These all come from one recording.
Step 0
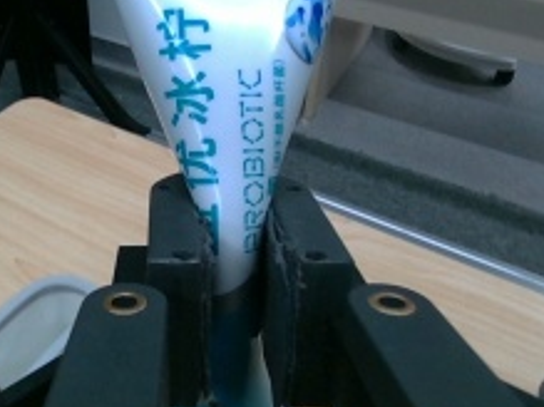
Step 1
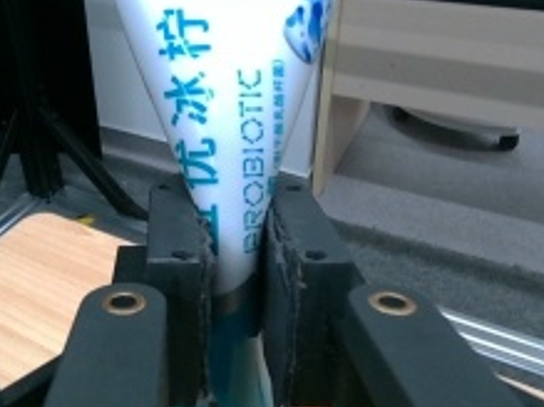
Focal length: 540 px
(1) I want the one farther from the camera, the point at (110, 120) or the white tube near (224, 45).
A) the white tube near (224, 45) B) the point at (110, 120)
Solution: B
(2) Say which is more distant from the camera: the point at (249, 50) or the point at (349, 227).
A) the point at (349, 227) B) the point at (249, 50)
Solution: A
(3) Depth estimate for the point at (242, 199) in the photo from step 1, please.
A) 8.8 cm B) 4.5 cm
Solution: A
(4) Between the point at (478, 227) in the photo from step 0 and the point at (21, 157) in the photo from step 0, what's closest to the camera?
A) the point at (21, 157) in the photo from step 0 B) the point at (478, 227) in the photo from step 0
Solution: A
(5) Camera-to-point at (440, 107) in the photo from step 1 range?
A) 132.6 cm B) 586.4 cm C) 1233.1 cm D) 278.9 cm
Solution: A
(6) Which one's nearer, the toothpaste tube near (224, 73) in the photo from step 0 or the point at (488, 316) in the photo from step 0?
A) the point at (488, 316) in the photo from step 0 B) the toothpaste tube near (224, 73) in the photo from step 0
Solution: B
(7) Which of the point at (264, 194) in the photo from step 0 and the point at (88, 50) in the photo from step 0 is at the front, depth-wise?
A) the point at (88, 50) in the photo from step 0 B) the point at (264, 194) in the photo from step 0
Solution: B
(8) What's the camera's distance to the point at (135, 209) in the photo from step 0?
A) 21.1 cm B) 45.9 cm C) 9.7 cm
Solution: B
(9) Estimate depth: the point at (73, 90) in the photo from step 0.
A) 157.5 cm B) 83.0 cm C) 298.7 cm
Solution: A
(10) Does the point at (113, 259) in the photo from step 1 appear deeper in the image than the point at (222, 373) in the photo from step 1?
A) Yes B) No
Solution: A
